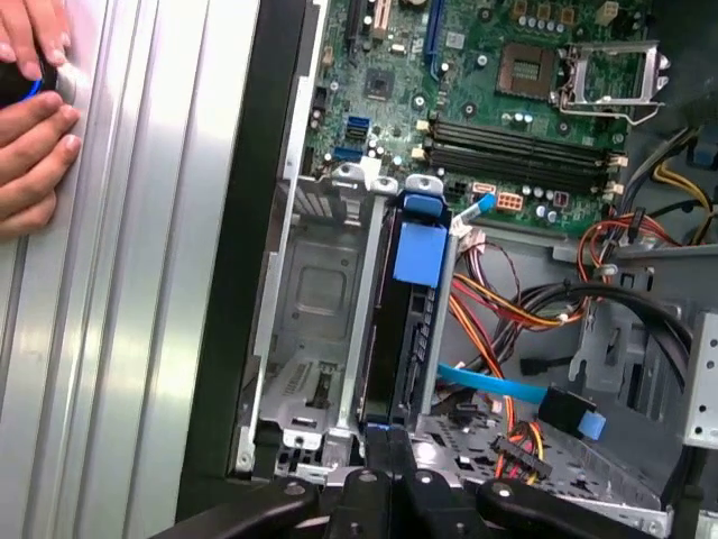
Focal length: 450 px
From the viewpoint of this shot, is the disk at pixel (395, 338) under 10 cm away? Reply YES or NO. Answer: NO
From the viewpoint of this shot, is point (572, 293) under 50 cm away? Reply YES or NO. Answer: YES
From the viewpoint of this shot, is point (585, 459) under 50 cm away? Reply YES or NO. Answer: YES
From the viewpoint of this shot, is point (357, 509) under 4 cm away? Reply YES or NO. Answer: NO
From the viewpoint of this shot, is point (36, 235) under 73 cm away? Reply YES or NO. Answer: YES
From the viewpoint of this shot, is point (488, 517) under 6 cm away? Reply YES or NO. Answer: NO
